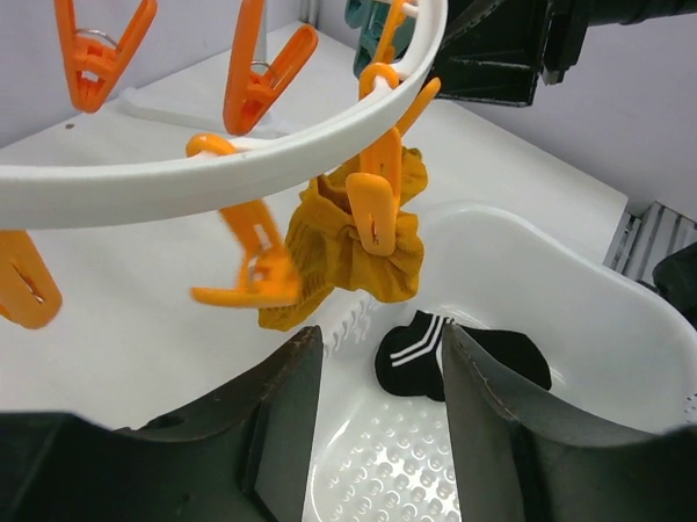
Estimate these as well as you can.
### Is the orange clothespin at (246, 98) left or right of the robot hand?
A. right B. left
B. left

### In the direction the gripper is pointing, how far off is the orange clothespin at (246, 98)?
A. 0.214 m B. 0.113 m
B. 0.113 m

